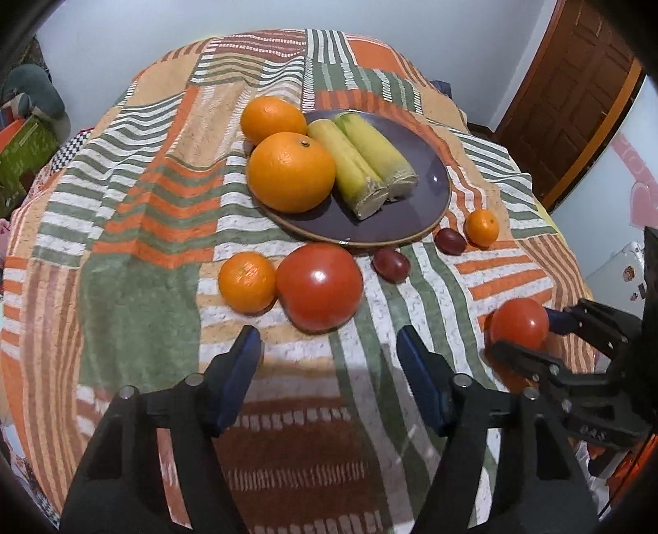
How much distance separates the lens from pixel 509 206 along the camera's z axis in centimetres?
24.7

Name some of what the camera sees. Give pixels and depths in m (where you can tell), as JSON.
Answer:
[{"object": "small mandarin", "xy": [246, 281], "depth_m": 0.137}, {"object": "wooden door", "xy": [568, 107]}, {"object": "dark plate", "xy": [428, 206], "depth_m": 0.209}, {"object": "big tomato", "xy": [320, 286], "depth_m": 0.124}]

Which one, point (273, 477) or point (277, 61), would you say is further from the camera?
point (277, 61)

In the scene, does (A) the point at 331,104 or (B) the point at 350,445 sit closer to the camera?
(B) the point at 350,445

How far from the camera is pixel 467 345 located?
151 millimetres

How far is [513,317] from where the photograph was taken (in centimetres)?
13.5

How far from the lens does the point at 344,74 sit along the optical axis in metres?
0.348

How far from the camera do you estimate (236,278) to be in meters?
0.137

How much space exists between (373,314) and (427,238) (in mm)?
86

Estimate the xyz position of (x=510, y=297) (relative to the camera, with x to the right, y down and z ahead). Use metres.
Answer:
(0.150, 0.027, 0.169)

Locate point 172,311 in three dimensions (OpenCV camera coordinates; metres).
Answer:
(-0.107, 0.032, 0.146)

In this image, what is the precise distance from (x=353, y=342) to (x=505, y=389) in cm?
11.8

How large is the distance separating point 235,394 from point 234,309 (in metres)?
0.077

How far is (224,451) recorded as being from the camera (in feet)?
0.322

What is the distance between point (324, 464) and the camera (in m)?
0.099

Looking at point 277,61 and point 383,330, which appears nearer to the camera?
point 383,330

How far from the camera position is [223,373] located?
0.077m

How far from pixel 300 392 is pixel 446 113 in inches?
20.72
